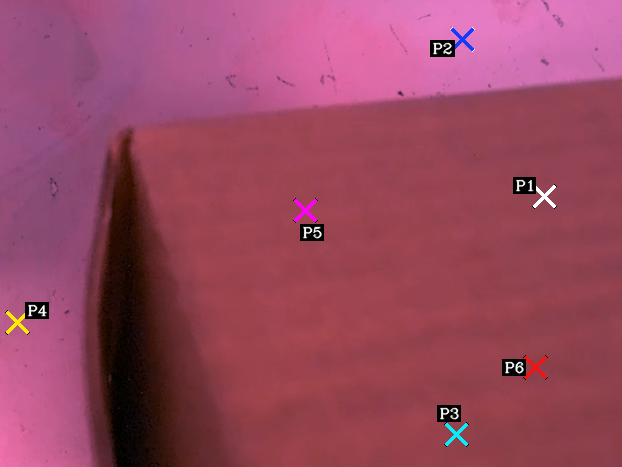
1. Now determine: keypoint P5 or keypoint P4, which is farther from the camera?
The farther one is keypoint P4.
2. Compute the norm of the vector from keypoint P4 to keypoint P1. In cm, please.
I get 21.1 centimetres.
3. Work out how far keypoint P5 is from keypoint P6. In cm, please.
Approximately 2.5 centimetres.
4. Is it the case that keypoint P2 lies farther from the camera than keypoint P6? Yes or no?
Yes.
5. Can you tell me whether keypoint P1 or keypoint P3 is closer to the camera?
Keypoint P3 is nearer the lens.
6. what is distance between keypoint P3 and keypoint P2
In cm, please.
Somewhere around 36.9 centimetres.
